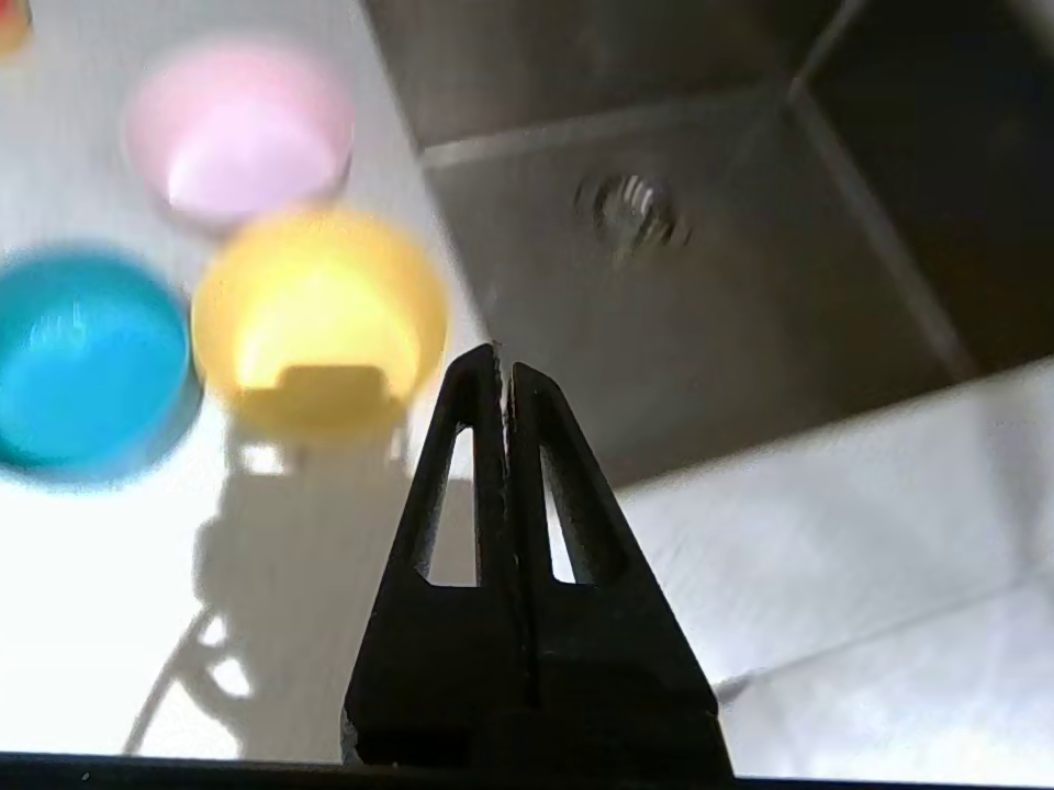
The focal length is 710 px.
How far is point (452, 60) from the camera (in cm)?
61.1
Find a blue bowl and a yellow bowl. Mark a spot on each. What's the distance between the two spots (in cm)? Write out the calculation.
Blue bowl: pixel (60, 380), depth ≈ 36.6 cm
Yellow bowl: pixel (320, 308), depth ≈ 38.9 cm
Difference in the image plane ≈ 13.7 cm
Depth difference = 38.9 − 36.6 = 2.3 cm
Distance = √(difference in the image plane² + depth difference²) = √(13.7² + 2.3²) = 13.9 cm
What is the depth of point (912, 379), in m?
0.664
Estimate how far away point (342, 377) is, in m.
0.382
